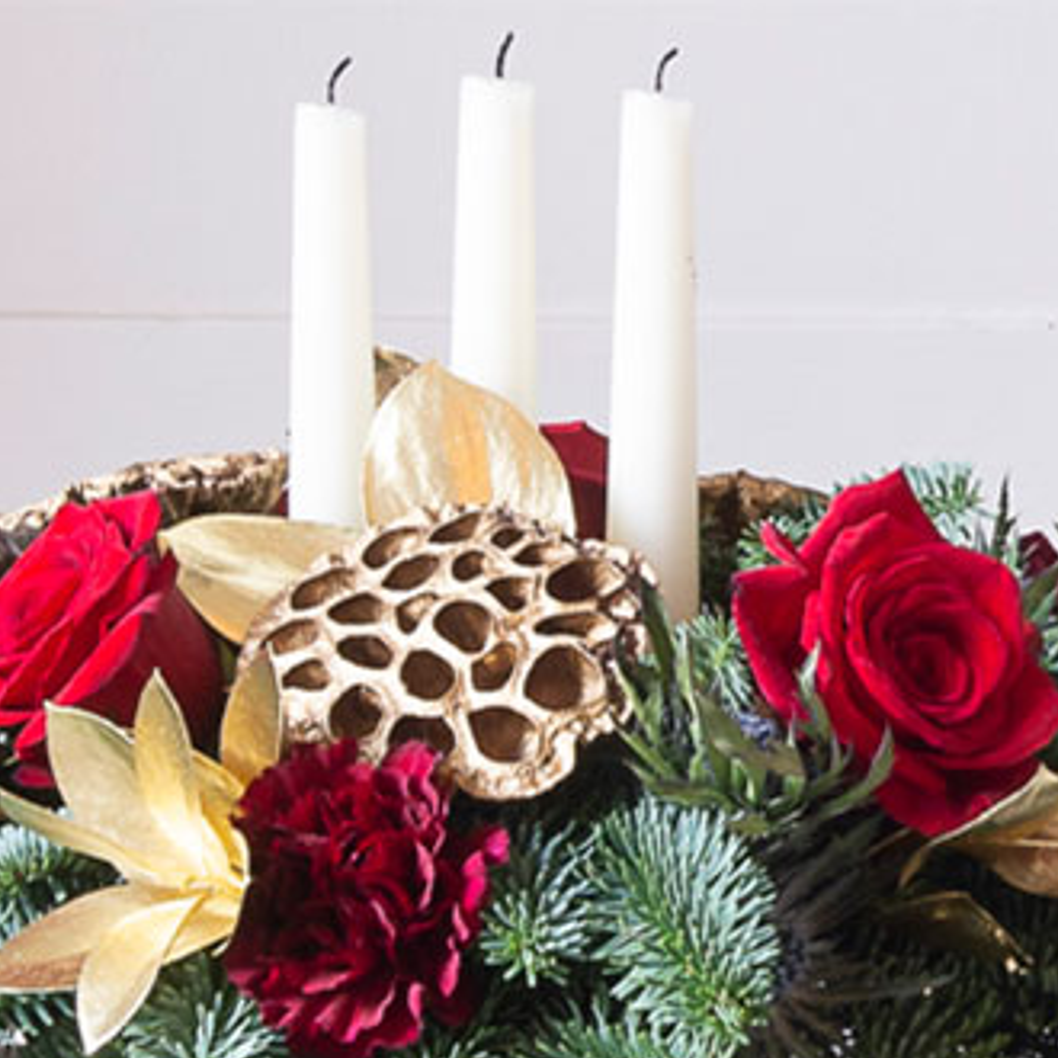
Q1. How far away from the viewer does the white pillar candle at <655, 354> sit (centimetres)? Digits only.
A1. 94.2

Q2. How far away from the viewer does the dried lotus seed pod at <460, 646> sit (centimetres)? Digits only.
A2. 87.9

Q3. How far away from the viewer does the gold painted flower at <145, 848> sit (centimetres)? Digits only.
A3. 85.6

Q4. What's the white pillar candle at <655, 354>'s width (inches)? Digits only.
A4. 0.9

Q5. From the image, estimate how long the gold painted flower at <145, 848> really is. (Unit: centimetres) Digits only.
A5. 10.4

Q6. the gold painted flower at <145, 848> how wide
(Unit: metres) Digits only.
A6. 0.065

